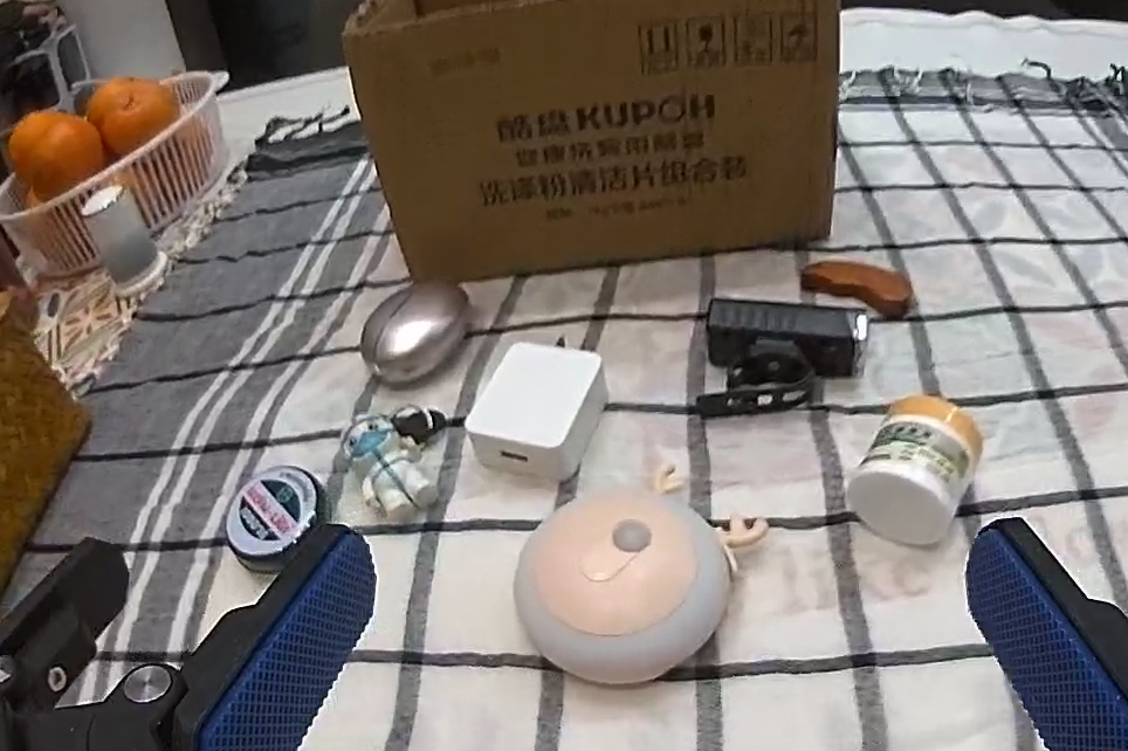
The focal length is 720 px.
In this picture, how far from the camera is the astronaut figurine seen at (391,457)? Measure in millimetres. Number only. 272
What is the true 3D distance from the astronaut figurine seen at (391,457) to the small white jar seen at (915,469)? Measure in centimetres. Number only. 19.9
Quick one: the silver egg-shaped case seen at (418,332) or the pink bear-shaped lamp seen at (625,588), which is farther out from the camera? silver egg-shaped case
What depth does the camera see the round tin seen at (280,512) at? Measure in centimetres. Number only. 25.2
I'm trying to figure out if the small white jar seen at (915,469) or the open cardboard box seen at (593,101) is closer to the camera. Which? small white jar
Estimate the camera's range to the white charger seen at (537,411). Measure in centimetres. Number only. 28.1
